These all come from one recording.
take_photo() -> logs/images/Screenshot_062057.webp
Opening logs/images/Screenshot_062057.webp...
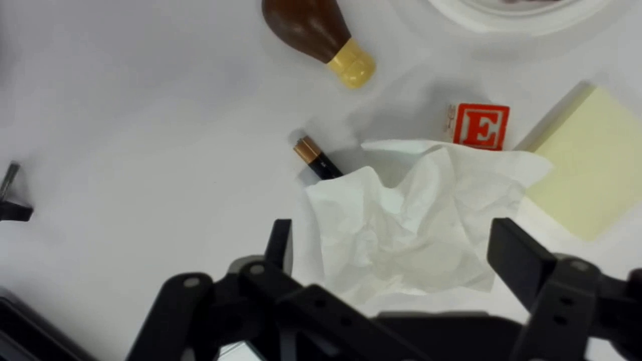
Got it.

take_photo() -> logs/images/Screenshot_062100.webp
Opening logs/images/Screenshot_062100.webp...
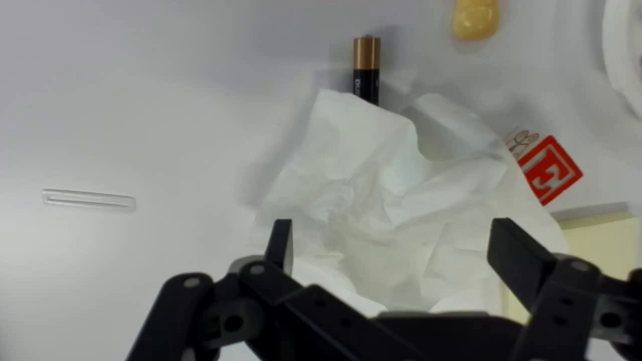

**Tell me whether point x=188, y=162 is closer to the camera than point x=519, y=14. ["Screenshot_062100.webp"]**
No.

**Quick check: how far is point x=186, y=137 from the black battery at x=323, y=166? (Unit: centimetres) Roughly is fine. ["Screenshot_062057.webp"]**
10 centimeters.

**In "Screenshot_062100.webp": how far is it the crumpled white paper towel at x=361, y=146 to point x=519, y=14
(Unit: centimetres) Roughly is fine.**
11 centimeters.

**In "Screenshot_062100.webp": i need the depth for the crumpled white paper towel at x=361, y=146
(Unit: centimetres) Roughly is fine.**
19 centimeters.

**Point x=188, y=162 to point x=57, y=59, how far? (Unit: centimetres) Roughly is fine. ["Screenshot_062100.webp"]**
9 centimeters.

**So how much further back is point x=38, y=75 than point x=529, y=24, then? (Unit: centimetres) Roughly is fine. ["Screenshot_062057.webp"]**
5 centimeters.

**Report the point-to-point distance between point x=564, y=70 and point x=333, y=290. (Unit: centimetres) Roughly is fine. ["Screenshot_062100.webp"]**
18 centimeters.

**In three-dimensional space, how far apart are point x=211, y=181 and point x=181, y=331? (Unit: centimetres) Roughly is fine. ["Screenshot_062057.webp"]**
20 centimeters.

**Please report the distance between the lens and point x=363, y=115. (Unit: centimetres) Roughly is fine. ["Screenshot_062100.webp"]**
19 centimeters.

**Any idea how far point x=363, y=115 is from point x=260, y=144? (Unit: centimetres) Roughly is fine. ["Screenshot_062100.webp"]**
7 centimeters.

